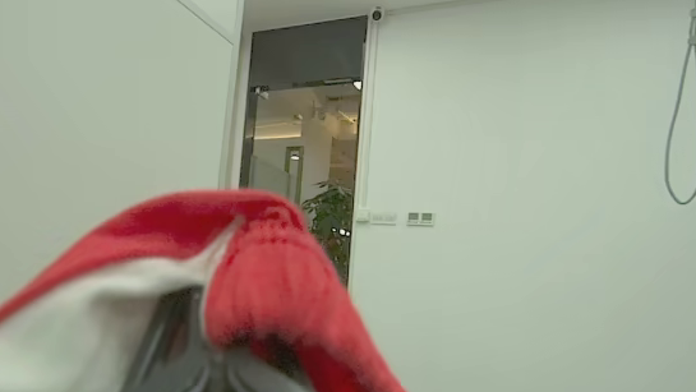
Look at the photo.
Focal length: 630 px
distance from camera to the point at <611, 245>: 308.2 cm
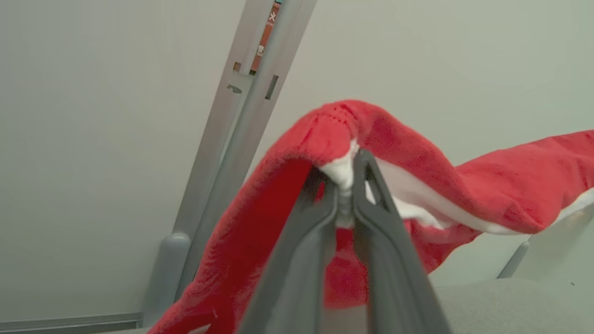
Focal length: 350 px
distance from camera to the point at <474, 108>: 62.7 cm
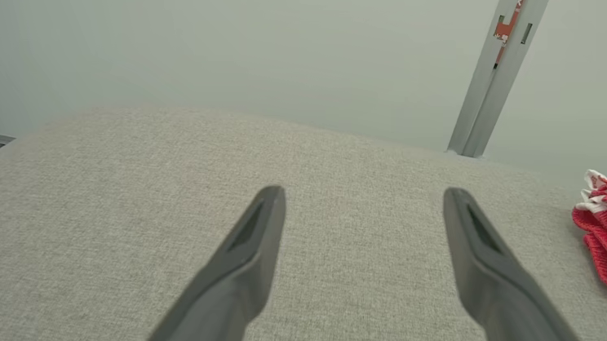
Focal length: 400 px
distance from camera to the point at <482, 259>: 7.6 cm
